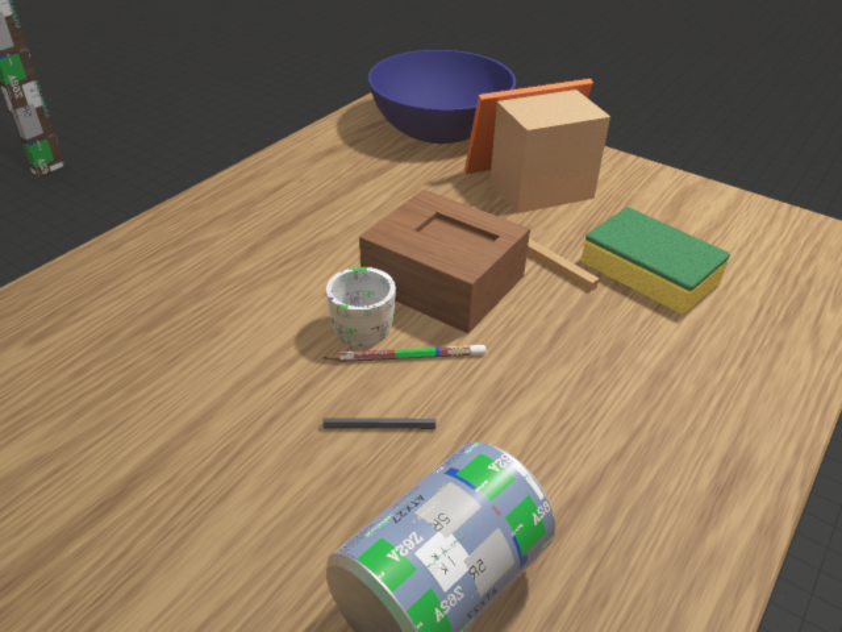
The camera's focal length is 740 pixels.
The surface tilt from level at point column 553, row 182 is 90 degrees.
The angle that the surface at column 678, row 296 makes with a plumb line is 1 degree.
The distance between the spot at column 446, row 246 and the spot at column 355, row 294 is 0.083 meters.
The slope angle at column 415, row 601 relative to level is 34 degrees.
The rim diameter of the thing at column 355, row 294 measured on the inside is 0.046 meters.
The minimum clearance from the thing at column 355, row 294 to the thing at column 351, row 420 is 0.076 meters.
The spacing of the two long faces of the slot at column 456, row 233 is 0.035 meters.
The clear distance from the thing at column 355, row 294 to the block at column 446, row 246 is 0.017 meters.
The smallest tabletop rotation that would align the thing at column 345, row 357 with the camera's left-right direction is 5 degrees.
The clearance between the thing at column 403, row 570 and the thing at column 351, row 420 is 0.062 meters.
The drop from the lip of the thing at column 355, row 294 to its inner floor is 0.038 meters.
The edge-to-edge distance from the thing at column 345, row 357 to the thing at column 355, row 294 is 0.009 meters.
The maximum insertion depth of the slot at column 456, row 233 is 0.006 meters.
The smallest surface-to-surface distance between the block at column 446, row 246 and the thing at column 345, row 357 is 0.019 meters.
